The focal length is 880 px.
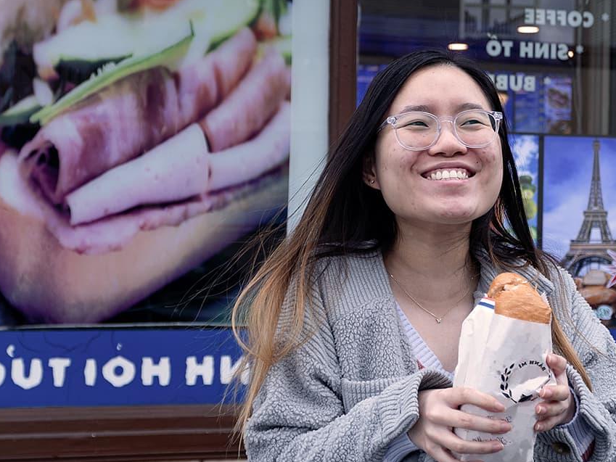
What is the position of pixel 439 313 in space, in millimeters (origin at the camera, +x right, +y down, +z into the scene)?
(265, 167, 1766)

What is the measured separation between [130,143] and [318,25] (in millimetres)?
1006

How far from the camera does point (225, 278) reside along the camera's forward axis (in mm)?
4017

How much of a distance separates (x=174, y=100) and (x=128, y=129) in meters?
0.24

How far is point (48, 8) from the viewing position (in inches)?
150

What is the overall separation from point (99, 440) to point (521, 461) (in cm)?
262

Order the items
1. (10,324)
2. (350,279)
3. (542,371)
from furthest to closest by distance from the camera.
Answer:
(10,324) > (350,279) > (542,371)

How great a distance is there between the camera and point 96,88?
385 cm

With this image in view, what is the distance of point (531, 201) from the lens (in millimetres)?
4187

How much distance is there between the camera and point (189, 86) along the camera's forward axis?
3922 millimetres

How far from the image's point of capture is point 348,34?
396 cm

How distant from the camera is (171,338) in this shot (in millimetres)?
3856

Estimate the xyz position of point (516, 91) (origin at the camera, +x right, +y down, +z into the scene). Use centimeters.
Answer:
(101, -68, 422)

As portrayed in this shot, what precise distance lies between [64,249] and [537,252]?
247cm

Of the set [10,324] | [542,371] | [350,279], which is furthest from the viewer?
[10,324]

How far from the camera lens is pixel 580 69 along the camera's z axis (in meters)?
4.28

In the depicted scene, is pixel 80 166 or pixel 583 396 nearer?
pixel 583 396

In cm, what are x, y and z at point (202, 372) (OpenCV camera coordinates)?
(-46, 62, 386)

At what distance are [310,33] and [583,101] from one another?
139cm

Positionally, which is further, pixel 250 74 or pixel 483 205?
pixel 250 74

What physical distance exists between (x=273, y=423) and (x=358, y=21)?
2743 millimetres

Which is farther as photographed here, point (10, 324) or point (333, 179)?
point (10, 324)

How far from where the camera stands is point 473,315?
57.7 inches
